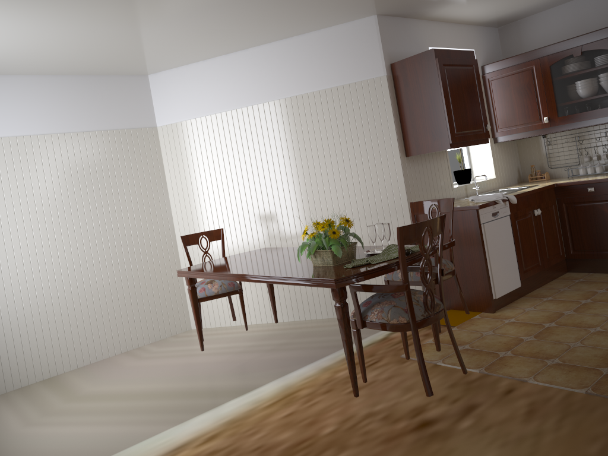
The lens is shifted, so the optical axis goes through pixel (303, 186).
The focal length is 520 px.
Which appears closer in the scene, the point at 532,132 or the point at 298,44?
the point at 298,44

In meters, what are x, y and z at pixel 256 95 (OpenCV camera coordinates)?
(-0.42, -0.80, 4.65)

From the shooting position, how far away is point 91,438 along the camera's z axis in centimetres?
290

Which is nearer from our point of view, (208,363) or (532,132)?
(208,363)

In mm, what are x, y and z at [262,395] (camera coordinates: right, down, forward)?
(-247, 1237, 3097)

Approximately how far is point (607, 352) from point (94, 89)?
4319 mm

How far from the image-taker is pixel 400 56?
4427 millimetres

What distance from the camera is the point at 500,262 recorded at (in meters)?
3.98

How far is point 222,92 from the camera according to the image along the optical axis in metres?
4.75

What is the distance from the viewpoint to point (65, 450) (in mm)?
2801

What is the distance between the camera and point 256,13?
3.76 meters

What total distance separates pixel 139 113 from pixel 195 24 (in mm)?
1426

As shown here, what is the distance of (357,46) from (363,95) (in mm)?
416

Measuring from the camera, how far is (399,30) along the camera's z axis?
14.6 ft

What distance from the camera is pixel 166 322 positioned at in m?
4.84

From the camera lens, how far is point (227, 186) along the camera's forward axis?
4785 millimetres

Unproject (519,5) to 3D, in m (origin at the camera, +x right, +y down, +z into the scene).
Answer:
(1.95, -1.63, 4.75)

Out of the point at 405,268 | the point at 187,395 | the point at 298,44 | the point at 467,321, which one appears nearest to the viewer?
the point at 405,268

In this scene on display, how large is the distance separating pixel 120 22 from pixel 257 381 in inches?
98.9

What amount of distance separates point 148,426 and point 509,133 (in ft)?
13.1

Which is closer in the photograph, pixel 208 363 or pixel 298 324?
pixel 208 363

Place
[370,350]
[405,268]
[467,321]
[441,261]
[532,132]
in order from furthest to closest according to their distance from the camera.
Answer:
[532,132] → [467,321] → [370,350] → [441,261] → [405,268]

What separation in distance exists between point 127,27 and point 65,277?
83.7 inches
